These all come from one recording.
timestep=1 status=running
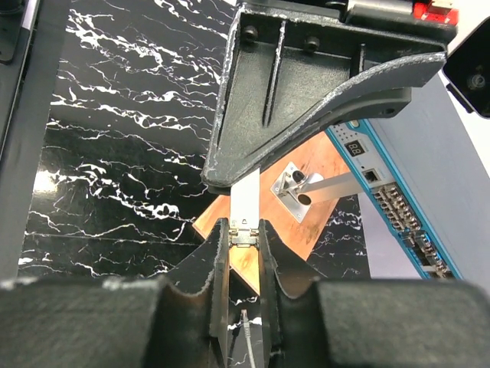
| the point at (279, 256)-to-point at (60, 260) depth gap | 11 in |
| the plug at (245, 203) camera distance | 5 in |
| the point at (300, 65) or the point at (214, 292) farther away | the point at (300, 65) |
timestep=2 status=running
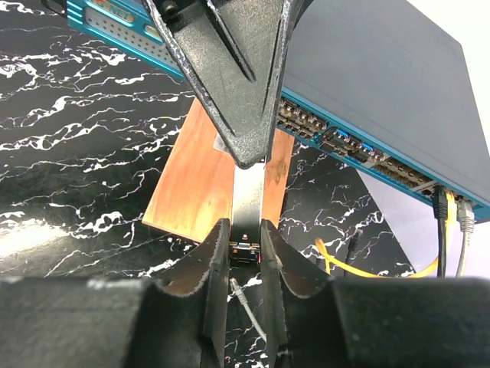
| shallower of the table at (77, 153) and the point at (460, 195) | the point at (460, 195) |
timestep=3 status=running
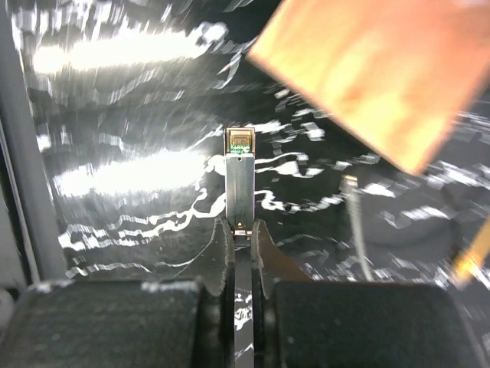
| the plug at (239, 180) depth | 5 in |
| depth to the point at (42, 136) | 12 in |
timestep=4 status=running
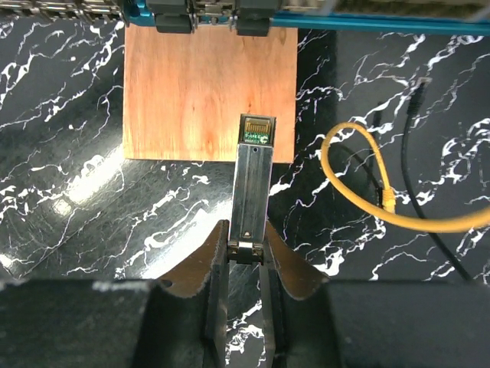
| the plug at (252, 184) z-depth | 4 in |
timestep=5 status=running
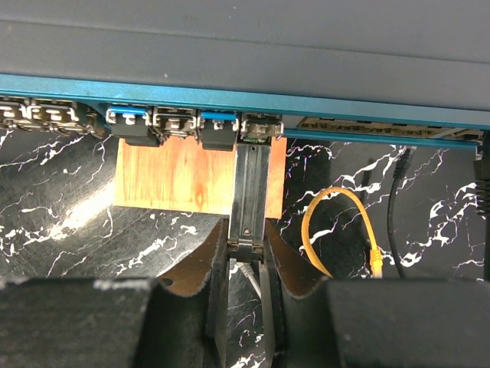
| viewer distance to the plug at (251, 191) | 5 in |
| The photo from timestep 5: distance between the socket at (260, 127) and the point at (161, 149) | 13 in |
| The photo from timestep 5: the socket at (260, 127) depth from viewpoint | 4 in |
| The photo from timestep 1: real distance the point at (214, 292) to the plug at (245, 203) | 3 in |
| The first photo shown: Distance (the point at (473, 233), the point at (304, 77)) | 15 in |
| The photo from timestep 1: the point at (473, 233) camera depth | 15 in |
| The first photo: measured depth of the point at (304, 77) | 6 in |
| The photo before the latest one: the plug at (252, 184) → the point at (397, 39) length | 16 in |
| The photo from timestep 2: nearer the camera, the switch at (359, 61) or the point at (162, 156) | the switch at (359, 61) |
